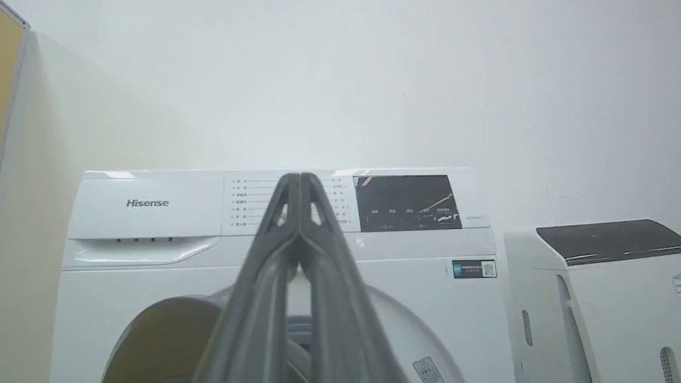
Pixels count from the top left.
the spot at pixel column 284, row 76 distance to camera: 911 millimetres
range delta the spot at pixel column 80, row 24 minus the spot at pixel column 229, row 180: 426 millimetres
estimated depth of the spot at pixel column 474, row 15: 1035 millimetres
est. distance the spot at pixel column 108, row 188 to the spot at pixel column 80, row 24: 855 millimetres
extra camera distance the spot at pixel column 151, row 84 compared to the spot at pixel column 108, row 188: 472 millimetres
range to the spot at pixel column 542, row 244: 767 millimetres
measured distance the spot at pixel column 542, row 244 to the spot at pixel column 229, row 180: 692 millimetres
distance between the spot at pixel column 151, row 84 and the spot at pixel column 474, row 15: 1028 millimetres
